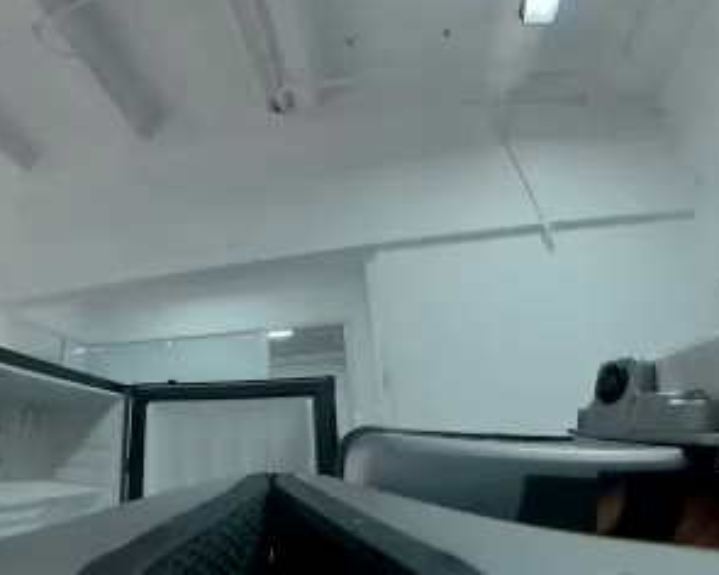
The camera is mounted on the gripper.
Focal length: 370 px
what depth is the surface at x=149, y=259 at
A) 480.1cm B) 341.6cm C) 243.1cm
C
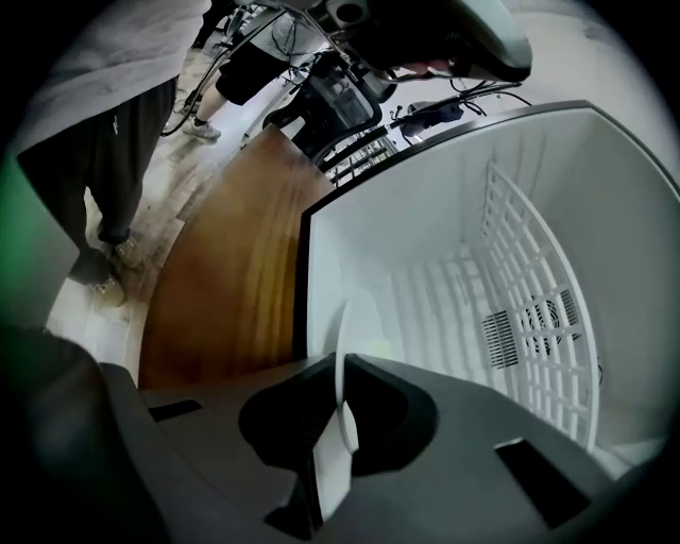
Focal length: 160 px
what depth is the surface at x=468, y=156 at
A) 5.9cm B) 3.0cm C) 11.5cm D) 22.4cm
C
